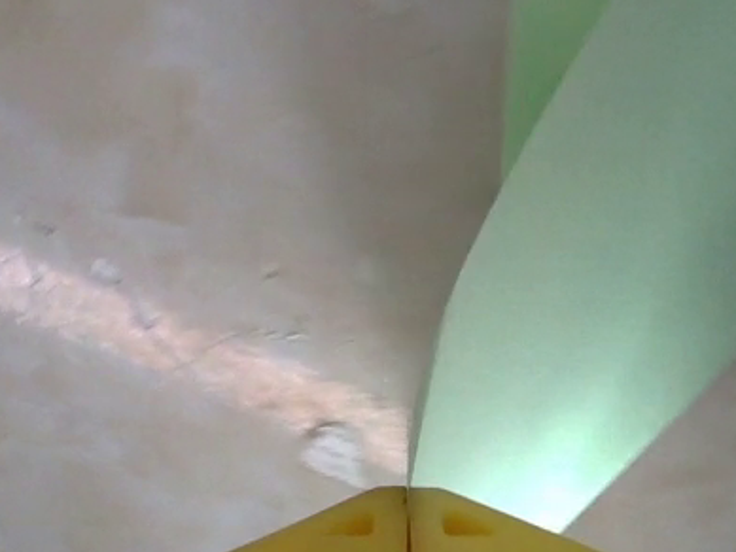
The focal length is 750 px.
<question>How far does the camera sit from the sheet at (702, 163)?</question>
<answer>Around 15 cm.</answer>
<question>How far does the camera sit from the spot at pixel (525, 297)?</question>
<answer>Around 15 cm.</answer>
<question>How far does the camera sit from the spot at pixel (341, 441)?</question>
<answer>Around 16 cm.</answer>
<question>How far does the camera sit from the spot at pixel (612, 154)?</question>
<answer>Around 15 cm.</answer>
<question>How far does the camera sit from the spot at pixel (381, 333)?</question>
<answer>Around 16 cm.</answer>
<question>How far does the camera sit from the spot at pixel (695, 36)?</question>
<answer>Around 14 cm.</answer>
